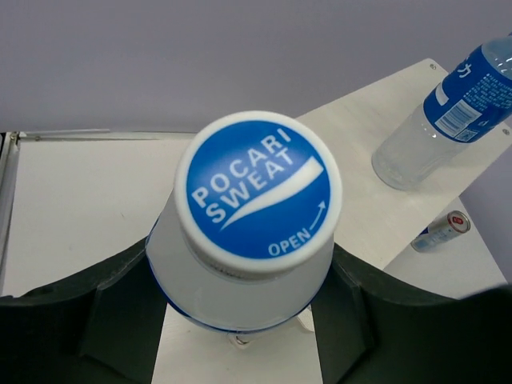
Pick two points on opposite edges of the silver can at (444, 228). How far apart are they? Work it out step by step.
Actual size ~ 13.8 cm
Opposite edges: (412, 245), (467, 217)
Apparent size = sqrt((467 - 412)**2 + (245 - 217)**2) = 62 px
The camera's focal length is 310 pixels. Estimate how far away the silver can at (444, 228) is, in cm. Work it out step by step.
Distance from the camera = focal length * actual size / apparent size = 310 * 13.8 / 62 = 69.0 cm
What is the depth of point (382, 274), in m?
0.087
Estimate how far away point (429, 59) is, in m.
0.550
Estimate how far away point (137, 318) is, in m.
0.098
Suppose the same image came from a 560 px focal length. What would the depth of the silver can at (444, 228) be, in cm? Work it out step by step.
Distance from the camera = focal length * actual size / apparent size = 560 * 13.8 / 62 = 124.6 cm
